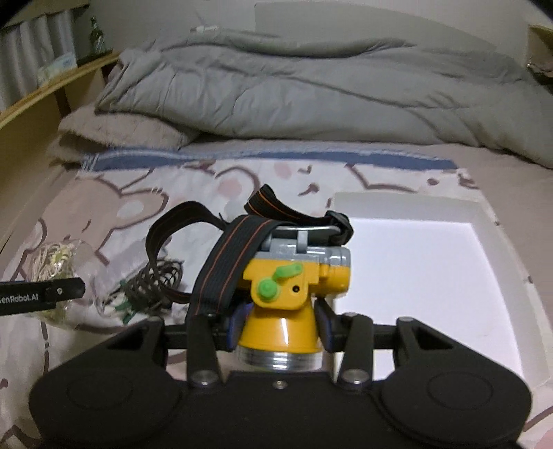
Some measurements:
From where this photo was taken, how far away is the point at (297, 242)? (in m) Roughly 0.121 metres.
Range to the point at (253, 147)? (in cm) Roughly 60.5 centimetres.
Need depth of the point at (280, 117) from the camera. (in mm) Roughly 582 millimetres.
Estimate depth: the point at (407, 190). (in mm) Roughly 424 millimetres.
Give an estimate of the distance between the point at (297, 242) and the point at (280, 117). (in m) Roughly 0.551 metres.
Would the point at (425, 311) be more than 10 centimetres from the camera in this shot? Yes.
